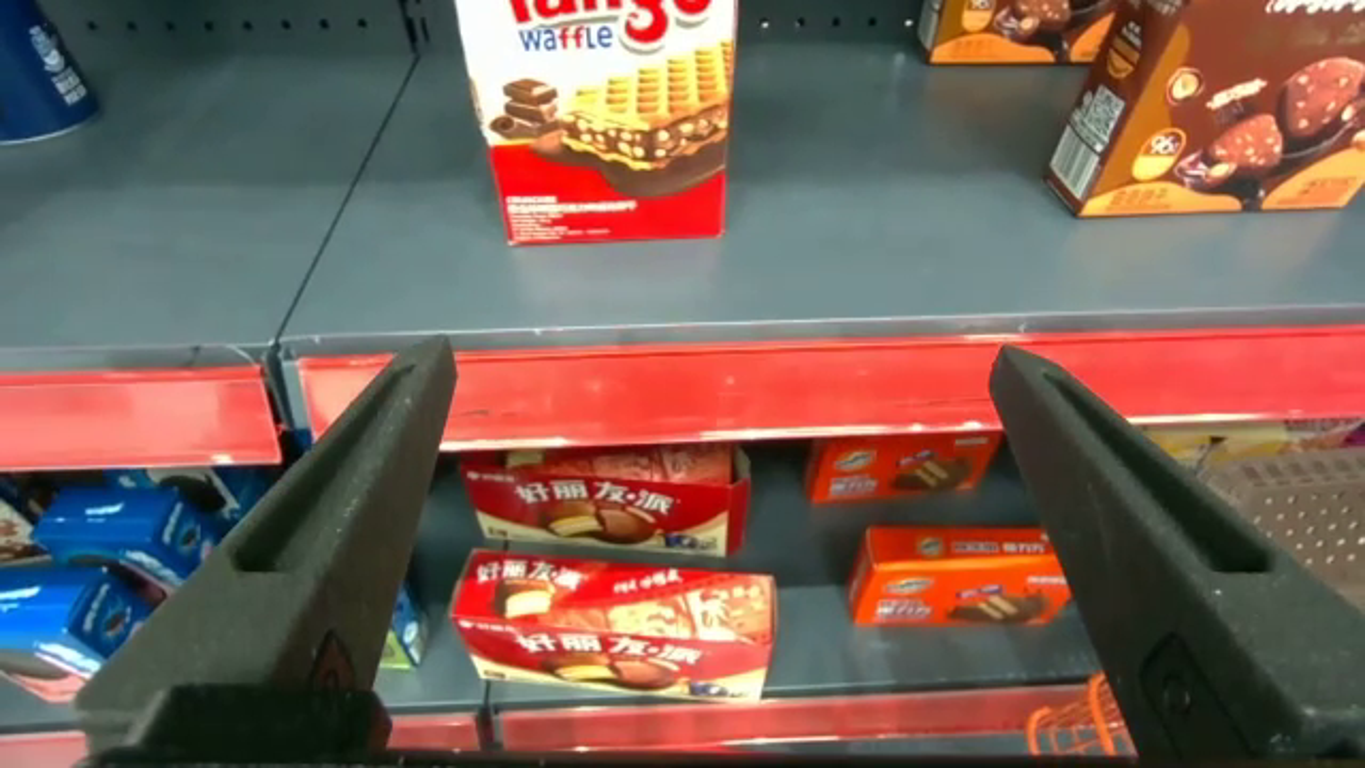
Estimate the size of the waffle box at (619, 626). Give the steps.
Actual span ≈ 22.5 cm
Endpoints: (452, 611), (773, 641)
Span in the image = √((773 - 452)² + (641 - 611)²) = 322 px
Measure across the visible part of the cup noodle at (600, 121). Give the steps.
Actual span ≈ 9.1 cm
Endpoints: (480, 121), (728, 121)
Span in the image = 728 - 480 = 248 px
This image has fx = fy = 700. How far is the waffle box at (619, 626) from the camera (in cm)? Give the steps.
Distance = focal length · actual span / span in the image = 700 · 22.5 / 322 = 48.9 cm
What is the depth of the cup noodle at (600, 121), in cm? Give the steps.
Distance = focal length · actual span / span in the image = 700 · 9.1 / 248 = 25.7 cm
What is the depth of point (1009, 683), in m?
0.559
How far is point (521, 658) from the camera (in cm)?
51.9
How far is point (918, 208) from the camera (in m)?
0.322
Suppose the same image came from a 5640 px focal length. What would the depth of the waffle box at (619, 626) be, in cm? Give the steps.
Distance = focal length · actual span / span in the image = 5640 · 22.5 / 322 = 394.1 cm
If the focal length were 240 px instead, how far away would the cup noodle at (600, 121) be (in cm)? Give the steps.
Distance = focal length · actual span / span in the image = 240 · 9.1 / 248 = 8.8 cm
